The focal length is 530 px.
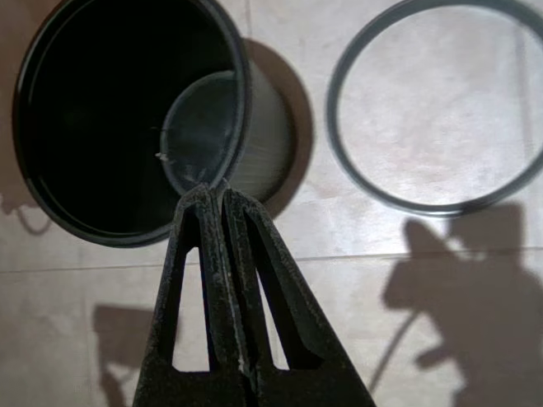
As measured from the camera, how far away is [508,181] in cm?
63.8

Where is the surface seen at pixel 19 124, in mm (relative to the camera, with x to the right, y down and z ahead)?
(-259, -82, 516)

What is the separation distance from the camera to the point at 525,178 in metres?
0.631

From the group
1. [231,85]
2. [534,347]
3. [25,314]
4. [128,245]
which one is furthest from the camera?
[25,314]

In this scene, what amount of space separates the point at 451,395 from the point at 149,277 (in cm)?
42.0

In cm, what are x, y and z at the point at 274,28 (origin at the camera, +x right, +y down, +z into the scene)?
(0.1, -22.9, 71.7)

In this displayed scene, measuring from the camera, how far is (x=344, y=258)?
0.687 metres

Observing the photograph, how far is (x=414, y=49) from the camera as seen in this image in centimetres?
66.5

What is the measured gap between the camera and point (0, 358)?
840 mm

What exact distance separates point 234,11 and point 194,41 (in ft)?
0.471

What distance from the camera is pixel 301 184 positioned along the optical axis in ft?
2.312

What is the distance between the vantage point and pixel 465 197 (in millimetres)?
651

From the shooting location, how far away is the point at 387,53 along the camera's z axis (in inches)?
26.54

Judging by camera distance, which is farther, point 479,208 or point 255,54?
point 255,54

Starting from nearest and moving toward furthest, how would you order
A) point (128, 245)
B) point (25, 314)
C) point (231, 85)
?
1. point (128, 245)
2. point (231, 85)
3. point (25, 314)

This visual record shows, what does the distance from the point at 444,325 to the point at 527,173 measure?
0.191 m

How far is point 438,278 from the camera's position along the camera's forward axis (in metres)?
0.656

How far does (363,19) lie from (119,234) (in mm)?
408

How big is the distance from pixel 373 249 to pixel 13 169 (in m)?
0.590

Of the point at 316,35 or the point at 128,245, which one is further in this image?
the point at 316,35

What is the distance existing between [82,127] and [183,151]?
0.174 m

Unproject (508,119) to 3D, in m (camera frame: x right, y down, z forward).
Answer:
(0.256, -0.092, 0.638)

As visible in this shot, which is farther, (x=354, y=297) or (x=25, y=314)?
(x=25, y=314)
